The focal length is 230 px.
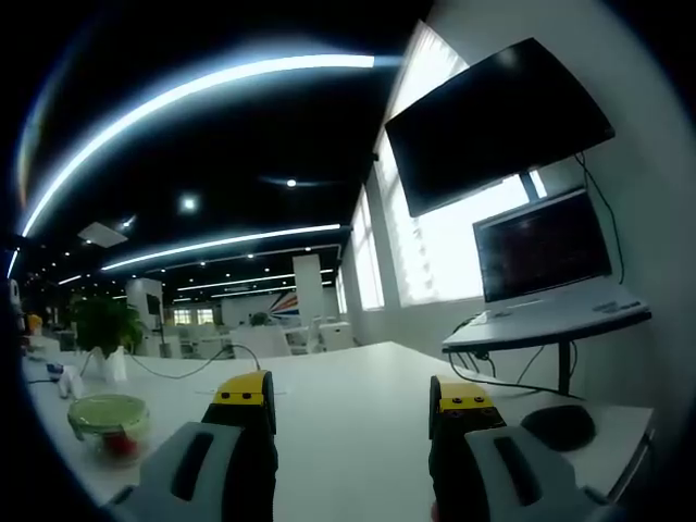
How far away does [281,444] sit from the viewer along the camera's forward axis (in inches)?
10.40

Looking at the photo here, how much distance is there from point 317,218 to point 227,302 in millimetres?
3076

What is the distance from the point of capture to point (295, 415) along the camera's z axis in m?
0.379

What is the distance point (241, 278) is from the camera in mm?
5084

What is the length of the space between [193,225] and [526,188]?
4.480m

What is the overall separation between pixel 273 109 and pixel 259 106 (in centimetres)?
16.5

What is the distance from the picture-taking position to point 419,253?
1.752 m

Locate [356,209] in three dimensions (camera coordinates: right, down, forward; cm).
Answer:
(-7.6, -104.5, 398.2)

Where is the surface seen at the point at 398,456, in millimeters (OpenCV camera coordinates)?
(48, 236, 217)

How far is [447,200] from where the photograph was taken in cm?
55.1

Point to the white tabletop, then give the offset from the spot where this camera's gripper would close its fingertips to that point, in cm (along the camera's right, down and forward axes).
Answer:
(348, 402), offset (-3.7, 23.2, 30.6)

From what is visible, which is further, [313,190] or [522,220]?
[313,190]

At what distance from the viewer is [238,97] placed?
1.605 m

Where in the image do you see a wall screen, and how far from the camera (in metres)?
(495, 120), 0.413 metres

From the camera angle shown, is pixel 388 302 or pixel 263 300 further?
pixel 263 300

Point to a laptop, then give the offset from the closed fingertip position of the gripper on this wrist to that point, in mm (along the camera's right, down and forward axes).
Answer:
[544, 261], offset (425, -72, 294)

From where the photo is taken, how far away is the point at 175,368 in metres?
0.763

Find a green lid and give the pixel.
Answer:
[107, 417]

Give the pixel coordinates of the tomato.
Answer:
[120, 443]

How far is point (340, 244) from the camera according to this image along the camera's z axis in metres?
5.320

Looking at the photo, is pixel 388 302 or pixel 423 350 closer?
pixel 423 350

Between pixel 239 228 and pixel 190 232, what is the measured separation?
1.023 meters
